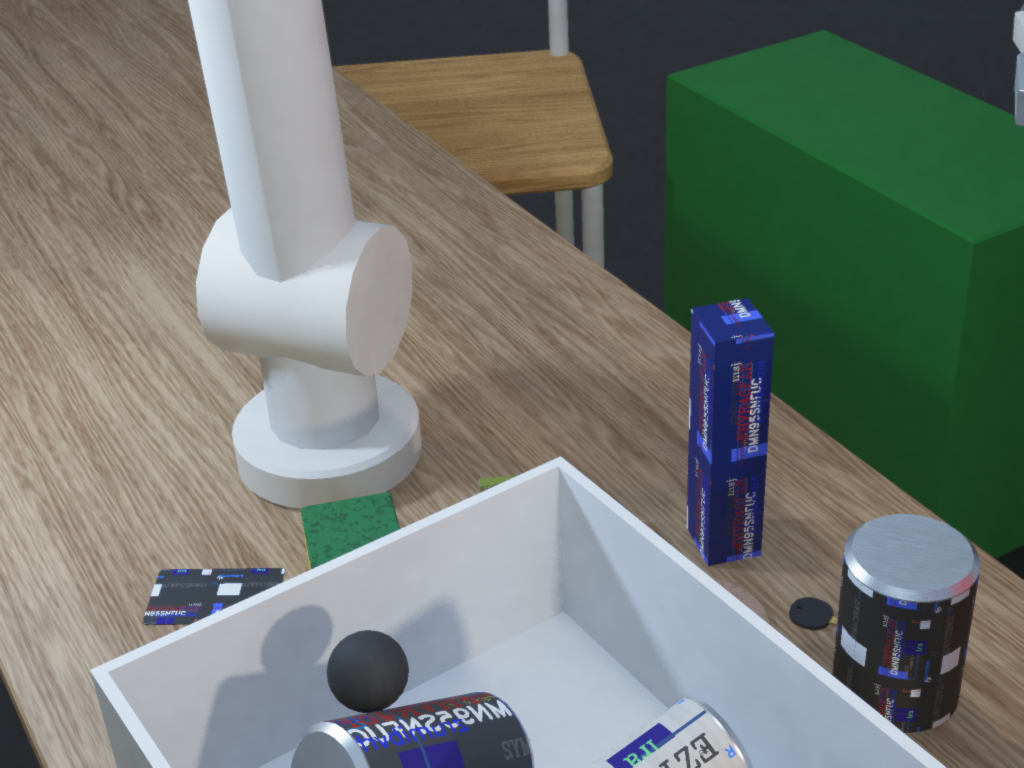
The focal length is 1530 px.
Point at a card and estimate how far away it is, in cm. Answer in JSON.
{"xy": [204, 592], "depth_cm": 101.6}
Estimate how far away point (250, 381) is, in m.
1.227
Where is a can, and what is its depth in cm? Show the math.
Position in the image: (906, 618)
Edge pixels: (838, 613), (969, 633)
Size in the image = sqrt((969 - 838)**2 + (633 - 613)**2) = 133 px
Actual size ~ 7.2 cm
Distance = focal length * actual size / size in the image = 1530 * 7.2 / 133 = 82.8 cm
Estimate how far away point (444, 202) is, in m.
1.471
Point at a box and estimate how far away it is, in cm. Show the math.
Position in the image: (728, 429)
Edge pixels: (689, 431), (767, 432)
Size in the image = sqrt((767 - 689)**2 + (432 - 431)**2) = 78 px
Actual size ~ 5.2 cm
Distance = focal length * actual size / size in the image = 1530 * 5.2 / 78 = 102.0 cm
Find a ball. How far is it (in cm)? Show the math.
Position in the image: (367, 671)
Edge pixels: (368, 630), (368, 712)
Size in the image = 712 - 630 = 82 px
Actual size ~ 4.2 cm
Distance = focal length * actual size / size in the image = 1530 * 4.2 / 82 = 78.4 cm
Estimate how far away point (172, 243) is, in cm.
142.8
